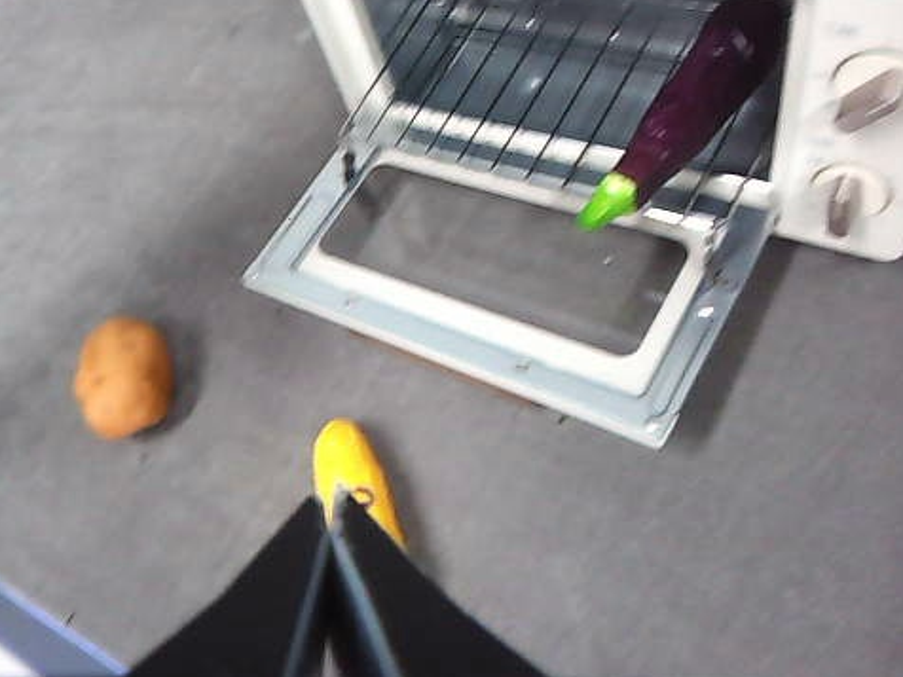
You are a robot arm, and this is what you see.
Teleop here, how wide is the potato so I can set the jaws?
0.064 metres

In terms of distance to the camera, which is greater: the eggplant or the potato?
The potato

